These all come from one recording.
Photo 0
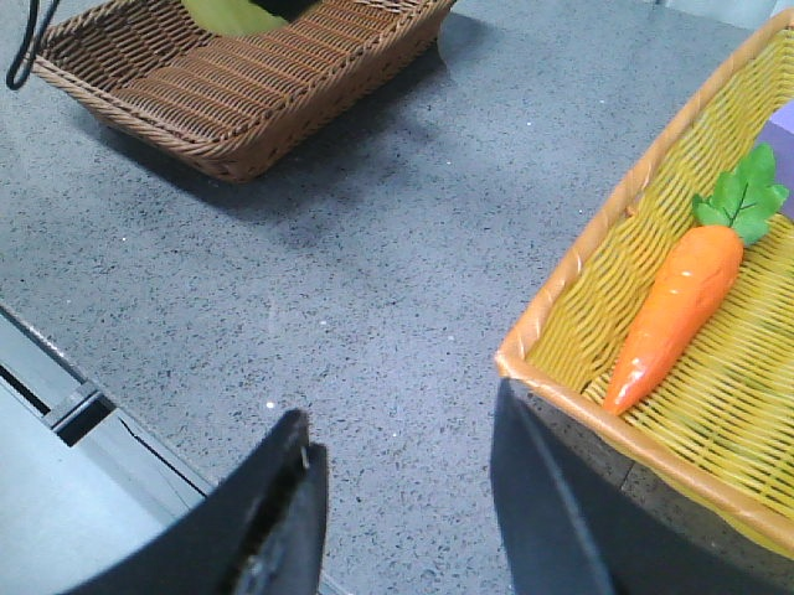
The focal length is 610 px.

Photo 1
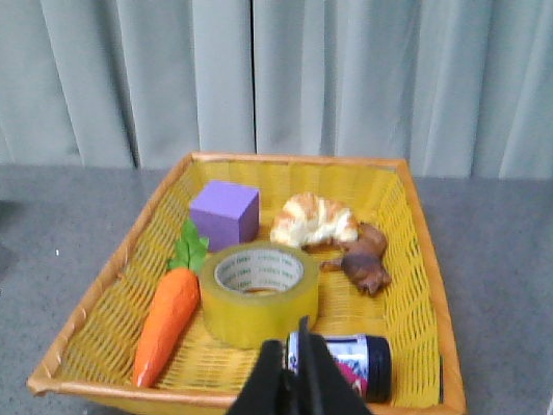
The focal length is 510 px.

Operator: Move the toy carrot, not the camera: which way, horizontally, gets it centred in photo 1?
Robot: Right.
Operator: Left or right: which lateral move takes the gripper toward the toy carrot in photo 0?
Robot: Right.
